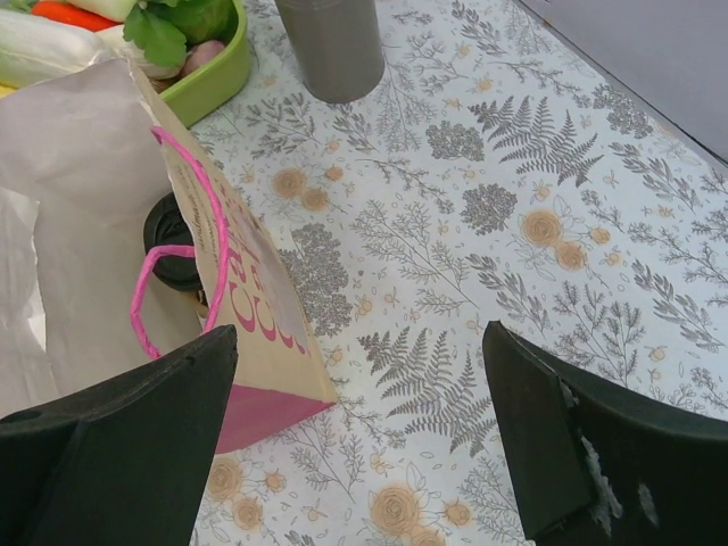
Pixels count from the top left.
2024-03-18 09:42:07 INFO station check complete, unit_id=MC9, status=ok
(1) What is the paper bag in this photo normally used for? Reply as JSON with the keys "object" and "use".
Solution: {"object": "paper bag", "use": "carrying items such as shopping or gifts"}
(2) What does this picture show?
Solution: A gripper's two dark fingers are above a table with a plant-patterned covering, with an open paper bag holding a black-topped item on the left and a green container of vegetables behind it.
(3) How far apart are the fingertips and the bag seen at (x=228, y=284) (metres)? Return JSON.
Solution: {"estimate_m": 0.110}
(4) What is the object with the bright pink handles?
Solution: A paper bag
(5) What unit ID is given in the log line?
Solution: MC9
